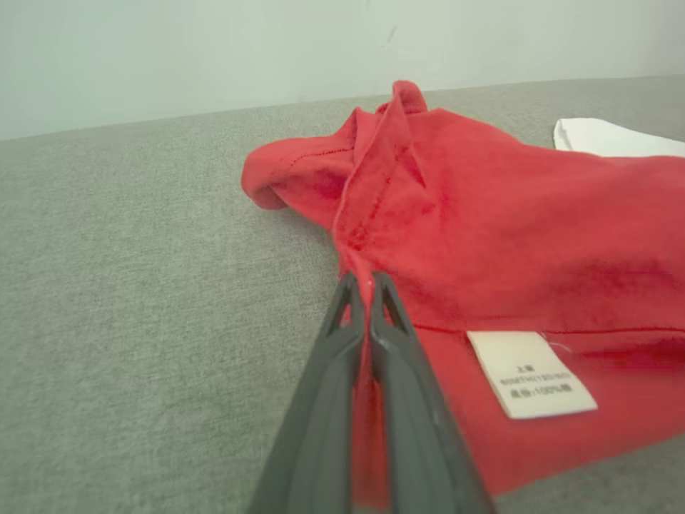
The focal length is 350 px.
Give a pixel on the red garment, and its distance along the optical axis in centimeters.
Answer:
(574, 236), 13.4 centimeters

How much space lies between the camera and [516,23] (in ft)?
1.569

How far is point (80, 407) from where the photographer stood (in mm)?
115

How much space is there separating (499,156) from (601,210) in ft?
0.166

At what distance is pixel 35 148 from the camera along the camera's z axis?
25.2 centimetres

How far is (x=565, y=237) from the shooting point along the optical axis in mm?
134

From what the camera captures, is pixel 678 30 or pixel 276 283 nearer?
pixel 276 283

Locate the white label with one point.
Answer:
[531,373]

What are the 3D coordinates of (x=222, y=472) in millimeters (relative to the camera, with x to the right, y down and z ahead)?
(-36, 65, 101)

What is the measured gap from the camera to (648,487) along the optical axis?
0.097 m

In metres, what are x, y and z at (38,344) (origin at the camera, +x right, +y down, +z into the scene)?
(-0.118, 0.034, 0.132)

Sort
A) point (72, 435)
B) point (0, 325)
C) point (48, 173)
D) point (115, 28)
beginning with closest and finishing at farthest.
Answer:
point (72, 435), point (0, 325), point (48, 173), point (115, 28)

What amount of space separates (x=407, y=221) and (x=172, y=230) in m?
0.115

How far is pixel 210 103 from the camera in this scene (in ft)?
1.504

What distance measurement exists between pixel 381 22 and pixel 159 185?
0.384 m

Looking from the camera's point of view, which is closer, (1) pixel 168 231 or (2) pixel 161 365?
(2) pixel 161 365

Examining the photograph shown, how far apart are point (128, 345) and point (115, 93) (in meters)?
0.424

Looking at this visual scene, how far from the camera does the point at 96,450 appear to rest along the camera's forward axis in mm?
106

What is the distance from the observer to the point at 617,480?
99 millimetres
